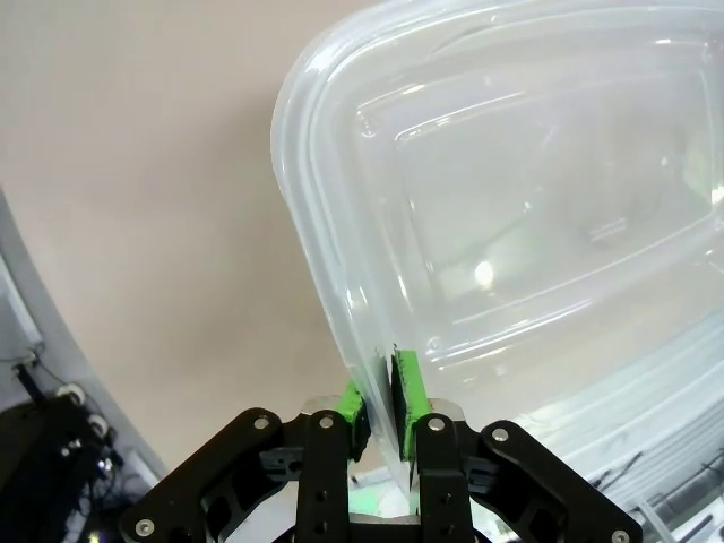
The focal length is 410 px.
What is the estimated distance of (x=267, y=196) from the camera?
0.21m

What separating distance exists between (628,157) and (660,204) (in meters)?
0.04

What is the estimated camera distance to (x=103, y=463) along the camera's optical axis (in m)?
1.20

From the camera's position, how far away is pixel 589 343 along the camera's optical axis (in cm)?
24.7

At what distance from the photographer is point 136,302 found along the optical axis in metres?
0.22

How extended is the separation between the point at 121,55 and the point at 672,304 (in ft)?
1.30

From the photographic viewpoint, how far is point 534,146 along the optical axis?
0.644ft

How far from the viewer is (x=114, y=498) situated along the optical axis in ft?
4.47

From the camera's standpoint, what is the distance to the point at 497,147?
0.20 metres

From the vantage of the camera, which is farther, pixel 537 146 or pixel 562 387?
pixel 562 387

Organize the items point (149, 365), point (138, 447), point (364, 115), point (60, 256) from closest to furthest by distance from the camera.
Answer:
1. point (364, 115)
2. point (60, 256)
3. point (149, 365)
4. point (138, 447)

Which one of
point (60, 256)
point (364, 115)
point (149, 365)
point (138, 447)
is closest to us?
point (364, 115)

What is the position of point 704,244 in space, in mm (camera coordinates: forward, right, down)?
(231, 257, -24)

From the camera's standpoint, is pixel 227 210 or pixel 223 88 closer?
pixel 223 88

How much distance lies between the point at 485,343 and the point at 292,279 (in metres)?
0.12

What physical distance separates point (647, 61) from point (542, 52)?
0.08m

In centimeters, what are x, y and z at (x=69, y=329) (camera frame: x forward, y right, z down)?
(22.5, -19.6, 3.5)

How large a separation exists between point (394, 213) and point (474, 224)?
44 mm

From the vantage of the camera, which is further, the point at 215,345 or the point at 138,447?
the point at 138,447

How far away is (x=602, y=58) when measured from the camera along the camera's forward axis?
0.18 metres

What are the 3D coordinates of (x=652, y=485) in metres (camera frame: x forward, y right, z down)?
(0.601, 0.585, 0.421)

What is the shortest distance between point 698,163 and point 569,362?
17.1 cm

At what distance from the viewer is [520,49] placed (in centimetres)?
17.7
